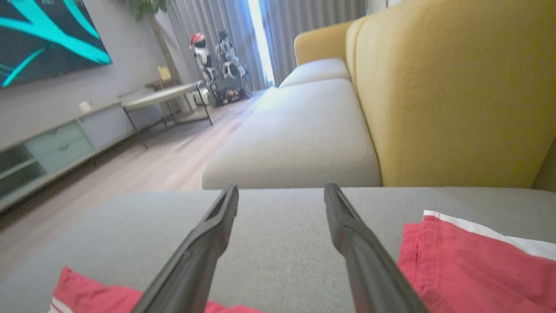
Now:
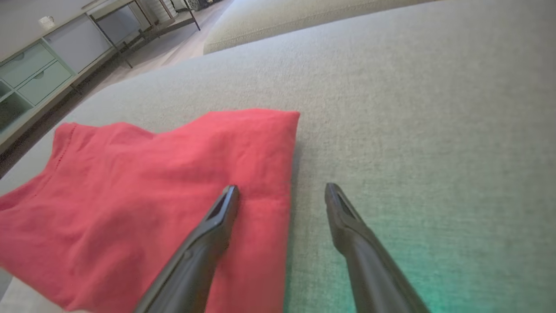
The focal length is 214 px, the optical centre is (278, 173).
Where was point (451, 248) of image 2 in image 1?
out of view
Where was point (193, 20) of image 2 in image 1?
[207, 117]
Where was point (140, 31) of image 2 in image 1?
[162, 118]
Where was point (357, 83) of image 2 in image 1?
[267, 278]
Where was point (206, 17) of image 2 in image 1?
[219, 114]
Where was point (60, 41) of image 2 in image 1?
[91, 122]
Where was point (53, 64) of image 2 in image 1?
[79, 140]
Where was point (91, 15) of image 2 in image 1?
[124, 107]
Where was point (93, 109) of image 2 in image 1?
[105, 230]
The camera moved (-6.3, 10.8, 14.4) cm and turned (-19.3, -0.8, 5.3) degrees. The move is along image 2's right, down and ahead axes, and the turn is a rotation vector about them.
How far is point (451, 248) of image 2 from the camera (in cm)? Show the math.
In image 1: out of view, so can't triangulate
Estimated depth ~ 8.9 cm
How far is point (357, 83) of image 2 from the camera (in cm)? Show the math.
In image 1: (267, 278)
Lens distortion: small
Corrected for the turn = (267, 278) rotated by (19.3, 0.8, -5.3) degrees = (277, 199)
Disparity in y = 199 - 83 = 116 px
Pixels from centre = 199 - 173 = 26 px
Depth = (focal length * move down - pixels from centre * move ahead) / disparity = (214 * 10.8 - 26 * 14.4) / 116 = (2311.2 - 374.4) / 116 = 1936.8 / 116 = 16.7 cm
